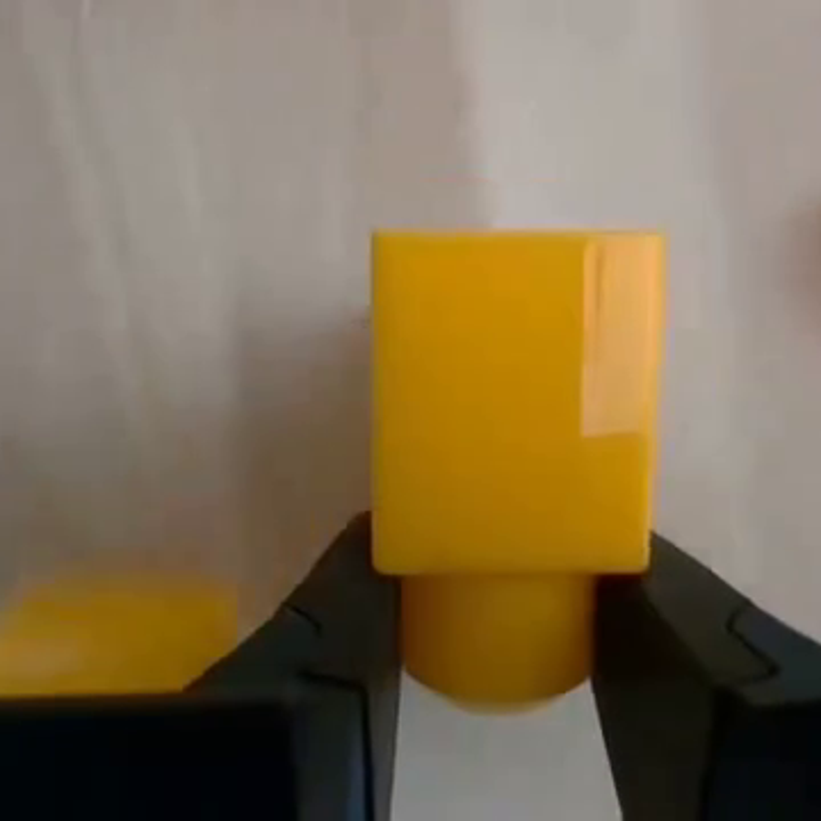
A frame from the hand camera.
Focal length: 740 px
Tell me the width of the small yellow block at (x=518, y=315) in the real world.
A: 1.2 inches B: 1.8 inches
A
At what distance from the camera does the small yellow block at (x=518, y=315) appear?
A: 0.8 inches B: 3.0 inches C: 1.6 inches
B
